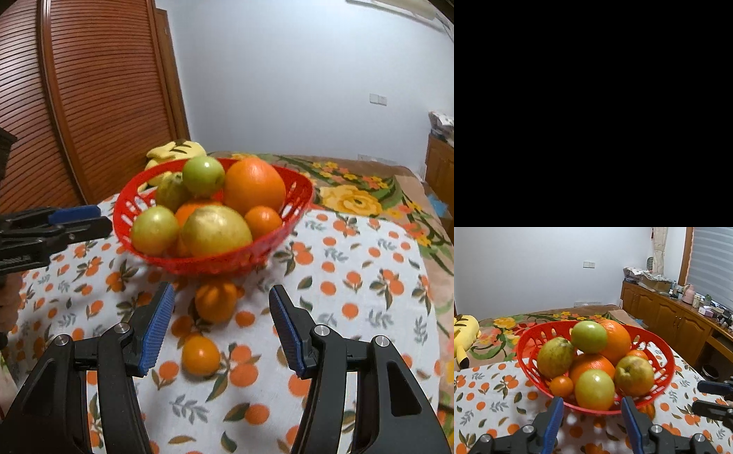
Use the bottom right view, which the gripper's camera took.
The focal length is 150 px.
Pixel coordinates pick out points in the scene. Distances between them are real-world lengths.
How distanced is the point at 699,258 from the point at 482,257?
8.839 ft

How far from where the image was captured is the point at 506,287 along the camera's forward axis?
165.8 cm

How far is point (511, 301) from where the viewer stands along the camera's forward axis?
177.5 centimetres

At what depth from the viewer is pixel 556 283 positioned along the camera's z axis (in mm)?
1918

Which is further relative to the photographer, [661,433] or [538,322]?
[538,322]

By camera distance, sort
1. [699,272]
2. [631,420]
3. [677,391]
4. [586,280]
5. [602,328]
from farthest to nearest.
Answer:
[586,280] → [699,272] → [677,391] → [602,328] → [631,420]

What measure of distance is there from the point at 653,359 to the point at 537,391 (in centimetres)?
22.6

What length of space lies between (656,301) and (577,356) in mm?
1713

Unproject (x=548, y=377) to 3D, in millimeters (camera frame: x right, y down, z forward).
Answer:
(-71, 57, 225)

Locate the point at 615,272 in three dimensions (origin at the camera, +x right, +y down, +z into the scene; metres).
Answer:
(0.325, -1.056, 2.138)

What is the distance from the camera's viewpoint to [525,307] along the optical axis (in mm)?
1907

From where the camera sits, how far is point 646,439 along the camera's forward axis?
0.063 metres

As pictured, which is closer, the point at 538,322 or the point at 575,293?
the point at 538,322

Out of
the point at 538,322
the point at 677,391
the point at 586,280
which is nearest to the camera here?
the point at 677,391

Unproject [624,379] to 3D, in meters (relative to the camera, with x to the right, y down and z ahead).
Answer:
(0.041, 0.050, 0.190)

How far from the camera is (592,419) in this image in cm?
22.2

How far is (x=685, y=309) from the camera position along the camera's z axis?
4.321 ft

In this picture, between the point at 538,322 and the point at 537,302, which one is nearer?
the point at 538,322

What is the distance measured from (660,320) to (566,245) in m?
1.518

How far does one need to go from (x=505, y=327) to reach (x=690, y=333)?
1.655 meters

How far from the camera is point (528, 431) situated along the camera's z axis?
0.220 ft

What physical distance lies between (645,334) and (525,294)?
6.330 ft

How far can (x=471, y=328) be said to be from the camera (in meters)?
0.731
